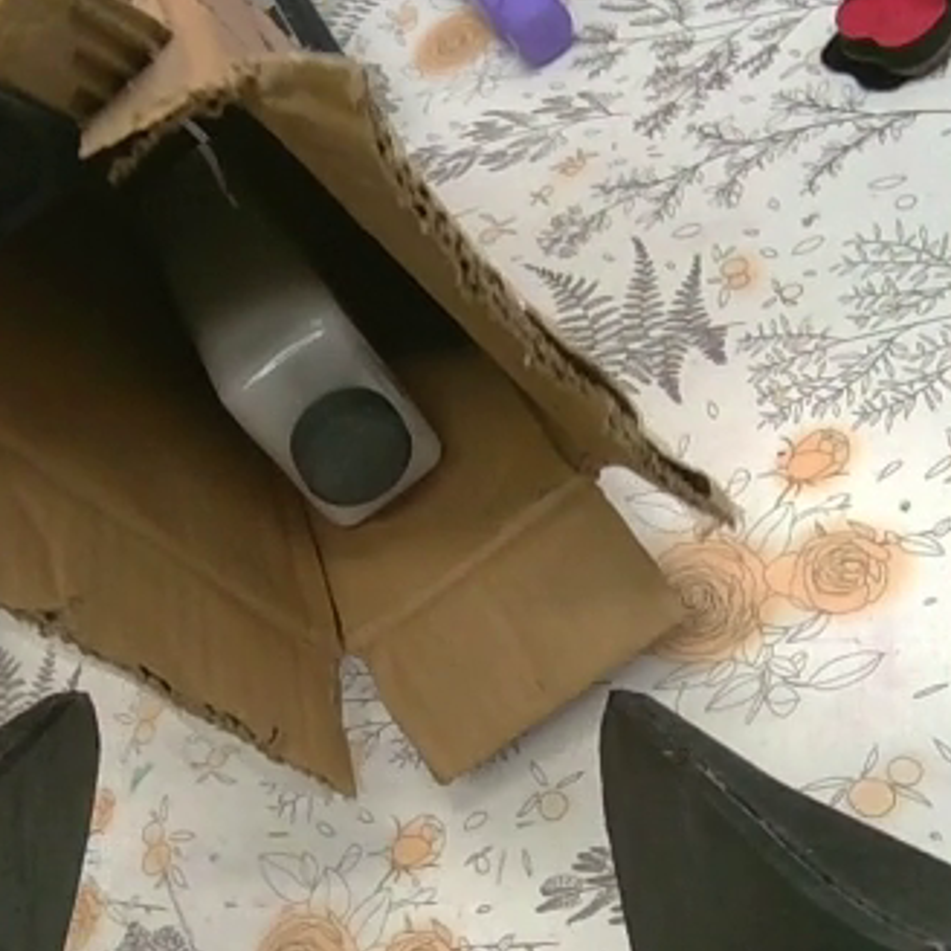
- The white bottle seen at x=302, y=381 right or left of gripper?
[a] right [b] left
- [b] left
- Toward which side edge of the image should the red-and-black clip seen at x=900, y=24 be moved to line up with the gripper?
[a] left [b] right
- [a] left
- With respect to the white bottle seen at x=302, y=381, does the red-and-black clip seen at x=900, y=24 appear down or up in the frame?
[a] up [b] down
- [a] up
- Is the Euclidean distance from the gripper fingertips to the box seen at x=62, y=474 greater than 39 cm?
[a] Yes [b] No
- [b] No
